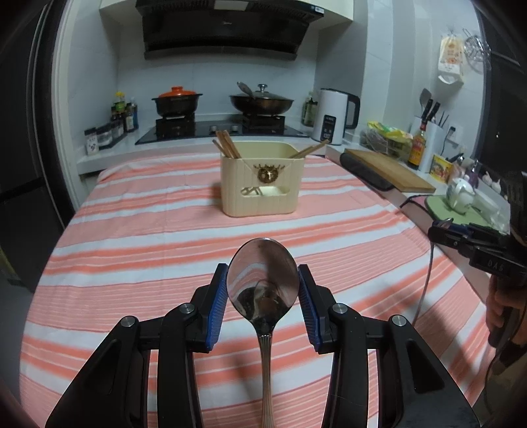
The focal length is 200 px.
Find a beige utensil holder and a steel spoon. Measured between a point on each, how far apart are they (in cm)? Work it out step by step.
Beige utensil holder: pixel (264, 168), depth ≈ 36.3 cm
Steel spoon: pixel (262, 275), depth ≈ 9.9 cm
Offset in the image plane ≈ 11.8 cm
Depth offset = 36.3 - 9.9 = 26.4 cm
Distance = √(offset in the image plane² + depth offset²) = √(11.8² + 26.4²) = 28.9 cm
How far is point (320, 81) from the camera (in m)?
1.066
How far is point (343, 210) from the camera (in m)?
0.464
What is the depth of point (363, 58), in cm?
67.5
